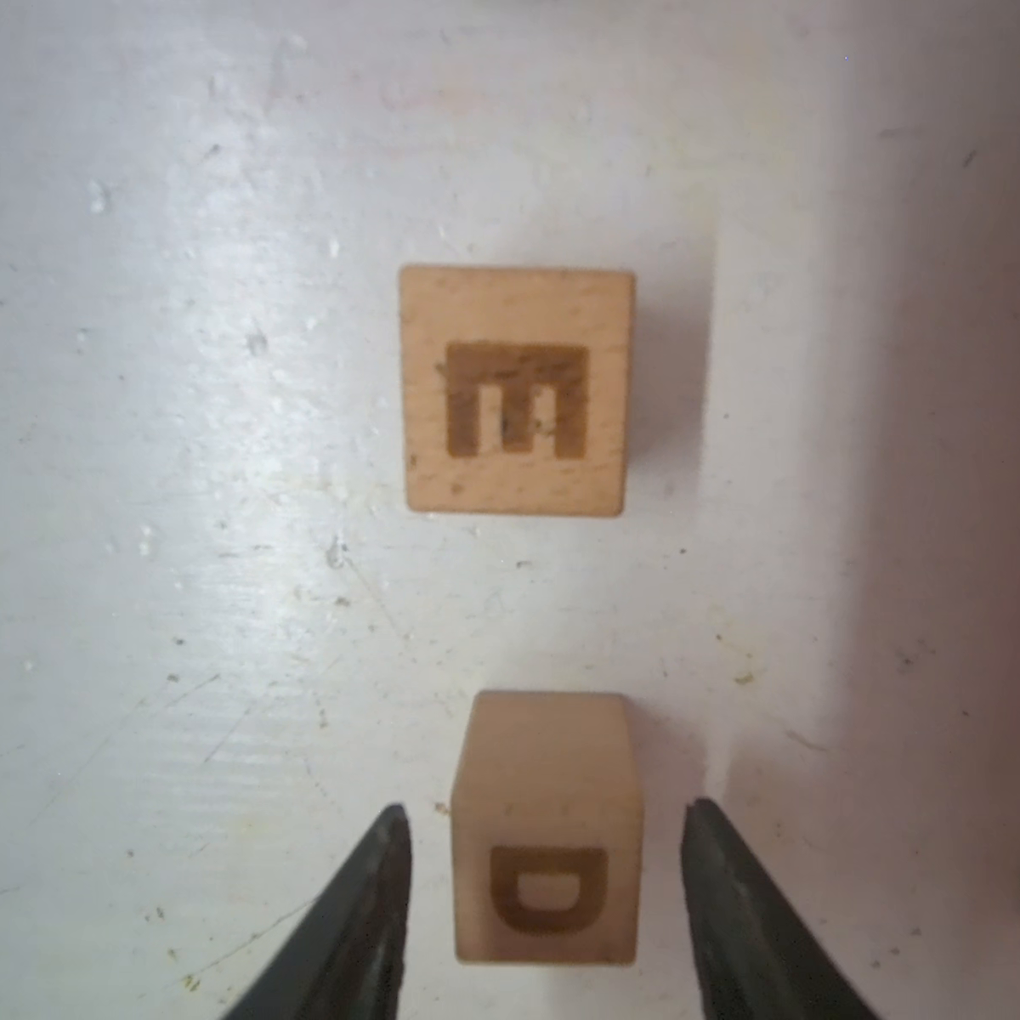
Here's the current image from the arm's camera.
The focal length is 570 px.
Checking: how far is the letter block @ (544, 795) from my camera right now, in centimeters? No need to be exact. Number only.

9

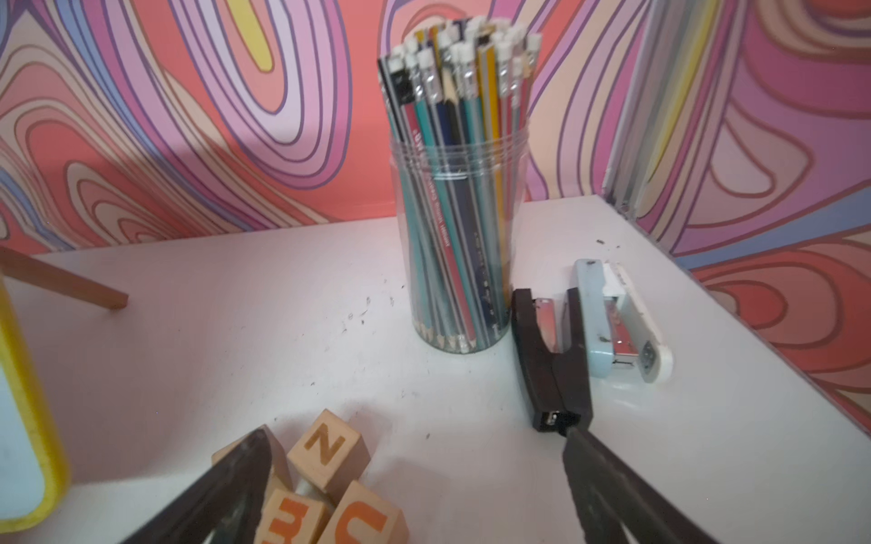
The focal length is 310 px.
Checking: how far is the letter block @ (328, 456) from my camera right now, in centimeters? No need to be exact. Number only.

17

